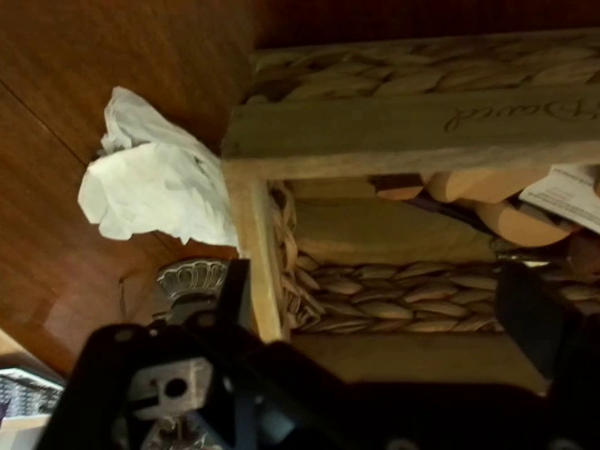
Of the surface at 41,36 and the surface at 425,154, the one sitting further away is the surface at 41,36.
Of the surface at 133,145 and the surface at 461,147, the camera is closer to the surface at 461,147.
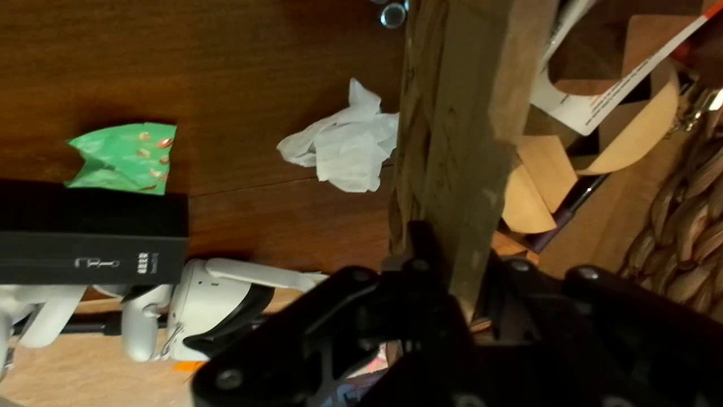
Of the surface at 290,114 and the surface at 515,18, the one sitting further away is the surface at 290,114.
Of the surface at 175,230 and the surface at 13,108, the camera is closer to the surface at 13,108.
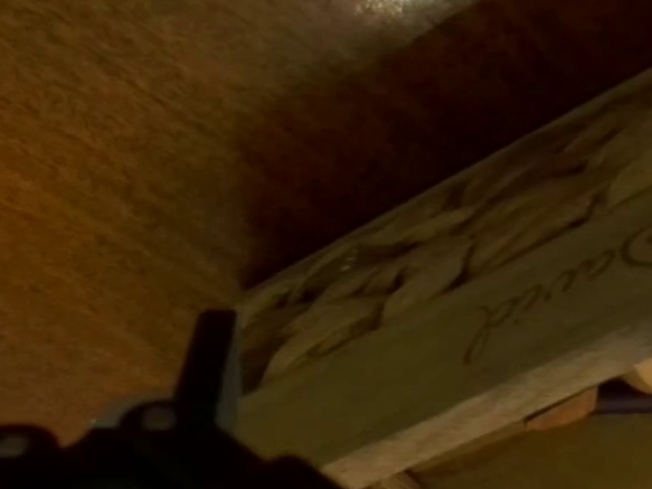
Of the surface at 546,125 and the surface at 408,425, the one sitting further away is the surface at 546,125.
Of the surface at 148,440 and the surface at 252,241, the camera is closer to the surface at 148,440.
